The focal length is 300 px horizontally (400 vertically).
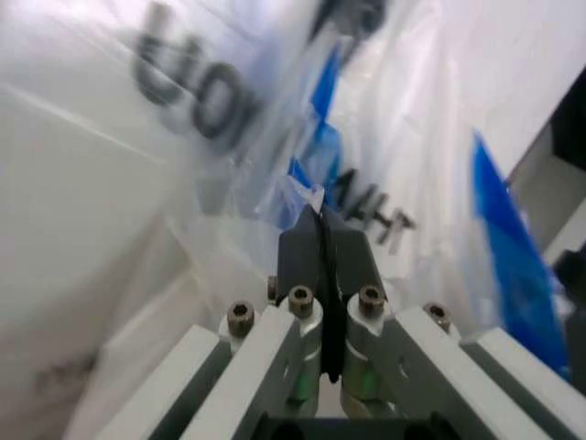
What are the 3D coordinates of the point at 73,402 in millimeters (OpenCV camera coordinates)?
(-122, 75, 167)

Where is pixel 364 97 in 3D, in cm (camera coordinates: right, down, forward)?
(6.1, -7.8, 24.6)

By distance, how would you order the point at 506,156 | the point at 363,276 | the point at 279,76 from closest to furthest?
the point at 363,276
the point at 279,76
the point at 506,156

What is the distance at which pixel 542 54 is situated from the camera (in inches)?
16.65

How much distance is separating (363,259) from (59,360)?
14.8 cm

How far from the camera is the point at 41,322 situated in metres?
0.127

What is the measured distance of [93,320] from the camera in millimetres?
149

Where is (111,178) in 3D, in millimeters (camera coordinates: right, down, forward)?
(-78, -15, 129)

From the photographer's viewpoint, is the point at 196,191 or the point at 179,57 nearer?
the point at 179,57

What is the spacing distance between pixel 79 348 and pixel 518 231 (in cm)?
27.0

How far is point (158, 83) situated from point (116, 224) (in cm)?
5.2

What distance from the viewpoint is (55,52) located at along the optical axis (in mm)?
107

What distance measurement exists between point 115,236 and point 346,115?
179 mm

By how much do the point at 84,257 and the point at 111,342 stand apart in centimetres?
5.5

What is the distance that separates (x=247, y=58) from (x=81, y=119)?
0.082m

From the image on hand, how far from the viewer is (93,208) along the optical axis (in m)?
0.128

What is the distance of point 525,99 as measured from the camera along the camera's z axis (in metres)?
0.455

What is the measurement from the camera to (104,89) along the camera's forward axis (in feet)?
0.389

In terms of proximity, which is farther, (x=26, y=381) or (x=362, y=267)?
(x=26, y=381)

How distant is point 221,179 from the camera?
179 mm

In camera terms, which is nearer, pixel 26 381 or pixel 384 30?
pixel 26 381

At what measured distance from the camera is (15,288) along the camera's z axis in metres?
0.115

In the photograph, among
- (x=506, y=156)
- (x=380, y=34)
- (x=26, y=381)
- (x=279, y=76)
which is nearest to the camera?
(x=26, y=381)
